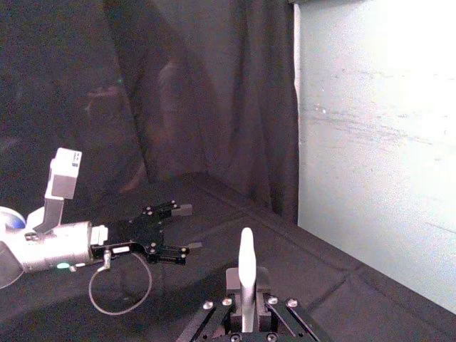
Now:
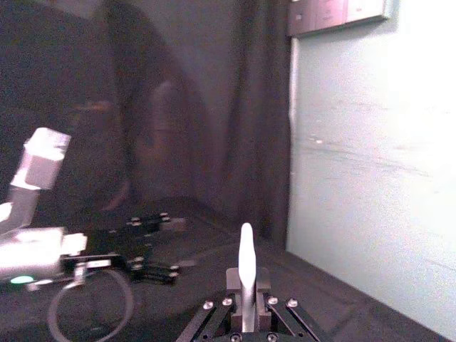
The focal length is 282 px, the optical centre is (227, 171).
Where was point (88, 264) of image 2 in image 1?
[112, 251]
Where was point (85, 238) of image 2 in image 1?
[107, 229]
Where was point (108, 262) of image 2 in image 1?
[128, 248]
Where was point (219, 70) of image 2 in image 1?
[221, 46]
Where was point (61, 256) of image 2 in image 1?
[89, 246]
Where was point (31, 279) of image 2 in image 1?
[68, 265]
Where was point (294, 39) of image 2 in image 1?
[296, 5]
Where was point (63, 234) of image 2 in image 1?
[90, 226]
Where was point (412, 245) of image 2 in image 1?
[414, 210]
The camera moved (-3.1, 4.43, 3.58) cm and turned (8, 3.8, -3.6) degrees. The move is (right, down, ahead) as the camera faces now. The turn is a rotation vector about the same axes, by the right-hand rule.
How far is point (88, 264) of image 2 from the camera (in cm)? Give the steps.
Match in image 1: (112, 251)
Lens distortion: small
With the camera's turn undone = (112, 251) rotated by (-8, -3.8, 3.6) degrees = (76, 290)
Shift in y = 290 - 264 = 26 px
Pixels from centre = 290 - 171 = 119 px
Depth = (focal length × move down - pixels from centre × move ahead) / shift = (282 × 4.43 - 119 × 3.58) / 26 = (1249.26 - 426.02) / 26 = 823.24 / 26 = 31.7 cm
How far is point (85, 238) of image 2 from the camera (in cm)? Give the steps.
Match in image 1: (107, 229)
Lens distortion: small
With the camera's turn undone = (107, 229) rotated by (-8, -3.8, 3.6) degrees = (74, 265)
Shift in y = 265 - 238 = 27 px
Pixels from centre = 265 - 171 = 94 px
Depth = (focal length × move down - pixels from centre × move ahead) / shift = (282 × 4.43 - 94 × 3.58) / 27 = (1249.26 - 336.52) / 27 = 912.74 / 27 = 33.8 cm
